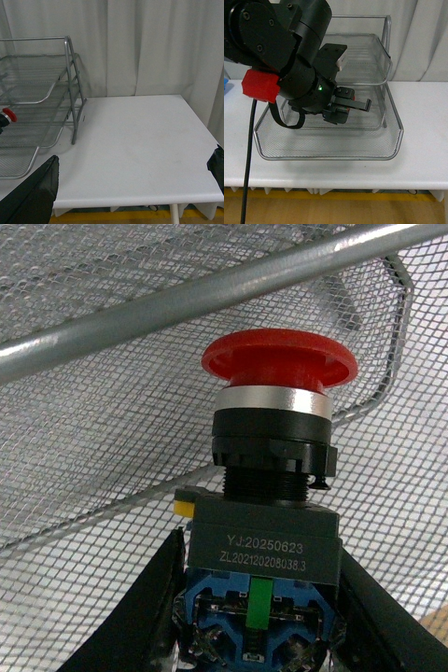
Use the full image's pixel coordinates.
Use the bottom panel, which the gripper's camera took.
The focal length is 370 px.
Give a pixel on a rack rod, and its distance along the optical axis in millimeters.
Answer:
(193, 300), 88 millimeters

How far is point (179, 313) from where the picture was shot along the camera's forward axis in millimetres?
89

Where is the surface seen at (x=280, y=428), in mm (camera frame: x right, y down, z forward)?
(12, -4, 78)

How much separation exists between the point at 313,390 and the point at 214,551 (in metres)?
0.04

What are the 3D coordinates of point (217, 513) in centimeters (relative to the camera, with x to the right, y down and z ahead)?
(-0.1, 1.4, 7.8)

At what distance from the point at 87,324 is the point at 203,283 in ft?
0.09

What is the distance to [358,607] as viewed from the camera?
0.07 metres

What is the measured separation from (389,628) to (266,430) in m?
0.04

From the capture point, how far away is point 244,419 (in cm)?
8.0

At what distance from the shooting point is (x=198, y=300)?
0.290 ft

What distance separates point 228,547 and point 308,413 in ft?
0.11

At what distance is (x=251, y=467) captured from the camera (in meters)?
0.08

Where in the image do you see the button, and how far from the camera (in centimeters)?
(278, 364), 8.1 centimeters

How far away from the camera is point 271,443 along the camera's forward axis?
3.03 inches

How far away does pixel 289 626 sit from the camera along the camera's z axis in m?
0.08

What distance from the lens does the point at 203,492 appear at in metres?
0.09
